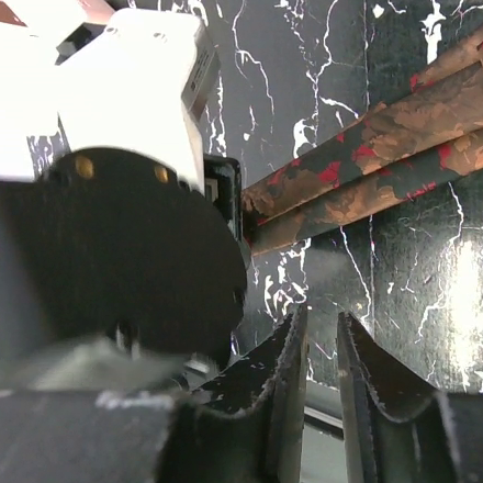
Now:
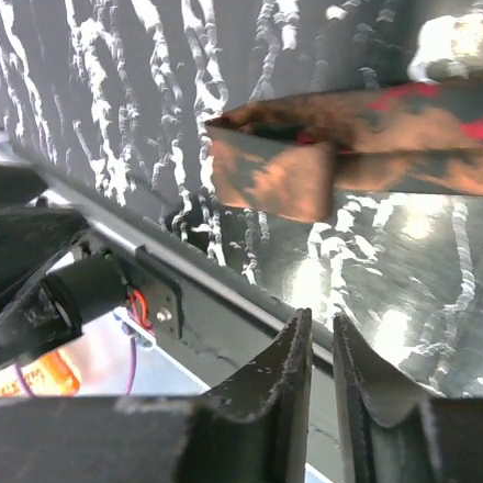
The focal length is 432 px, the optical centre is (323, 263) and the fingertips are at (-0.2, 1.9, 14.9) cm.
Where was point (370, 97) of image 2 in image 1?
[269, 177]
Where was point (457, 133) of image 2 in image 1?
[317, 182]
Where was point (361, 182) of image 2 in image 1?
[284, 240]
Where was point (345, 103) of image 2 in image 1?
[258, 187]
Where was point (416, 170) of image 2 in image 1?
[309, 218]
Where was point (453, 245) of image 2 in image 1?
[350, 266]
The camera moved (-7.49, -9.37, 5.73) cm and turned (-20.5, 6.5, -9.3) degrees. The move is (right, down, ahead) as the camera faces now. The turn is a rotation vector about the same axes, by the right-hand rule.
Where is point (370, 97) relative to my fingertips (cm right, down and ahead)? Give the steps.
In image 1: (269, 177)
Lens distortion: small
Without the rotation = (269, 177) rotated by (20.5, -6.5, 9.3) degrees = (237, -22)
Parallax in x = 237 − 370 = -133 px
Pixels from centre = 237 − 323 = -86 px
Depth = (focal length × move right − pixels from centre × move ahead) / parallax = (432 × (-7.49) − (-86) × 5.73) / (-133) = (-3235.68 − (-492.78)) / (-133) = -2742.9 / (-133) = 20.6 cm
Right of the camera = (x − centre x) × depth / focal length = (370 − 323) × 20.6 / 432 = 2.2 cm
Down from the camera = (y − centre y) × depth / focal length = (97 − 263) × 20.6 / 432 = -7.9 cm
From the fingertips = (right, down, depth) − fingertips = (2.2, -7.9, 20.6) − (-0.2, 1.9, 14.9) = (2.4, -9.8, 5.7) cm
Is that point where the fingertips would close? no
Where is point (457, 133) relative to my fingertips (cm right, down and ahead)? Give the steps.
In image 1: (317, 182)
Lens distortion: small
Without the rotation = (317, 182) rotated by (20.5, -6.5, 9.3) degrees = (292, -3)
Parallax in x = 292 − 457 = -165 px
Pixels from centre = 292 − 323 = -31 px
Depth = (focal length × move right − pixels from centre × move ahead) / parallax = (432 × (-7.49) − (-31) × 5.73) / (-165) = (-3235.68 − (-177.63)) / (-165) = -3058.05 / (-165) = 18.5 cm
Right of the camera = (x − centre x) × depth / focal length = (457 − 323) × 18.5 / 432 = 5.7 cm
Down from the camera = (y − centre y) × depth / focal length = (133 − 263) × 18.5 / 432 = -5.6 cm
From the fingertips = (right, down, depth) − fingertips = (5.7, -5.6, 18.5) − (-0.2, 1.9, 14.9) = (5.9, -7.5, 3.6) cm
Is that point where the fingertips would close? no
